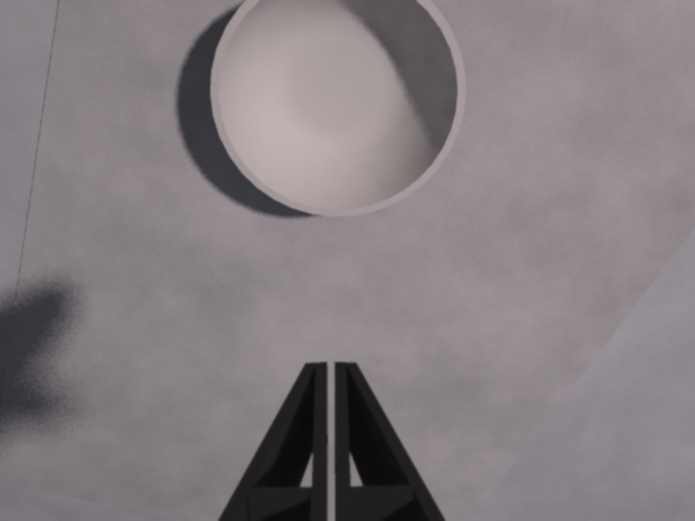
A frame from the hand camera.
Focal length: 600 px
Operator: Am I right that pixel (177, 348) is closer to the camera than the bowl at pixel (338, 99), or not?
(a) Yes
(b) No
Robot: b
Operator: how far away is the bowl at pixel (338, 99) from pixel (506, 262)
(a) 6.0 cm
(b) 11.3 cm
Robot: b
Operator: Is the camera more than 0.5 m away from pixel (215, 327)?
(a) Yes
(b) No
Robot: b
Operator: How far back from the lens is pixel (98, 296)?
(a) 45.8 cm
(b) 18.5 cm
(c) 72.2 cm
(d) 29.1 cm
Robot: d
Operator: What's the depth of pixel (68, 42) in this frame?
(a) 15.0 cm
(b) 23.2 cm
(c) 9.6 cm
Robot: b
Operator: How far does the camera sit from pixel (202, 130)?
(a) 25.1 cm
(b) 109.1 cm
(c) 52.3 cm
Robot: a
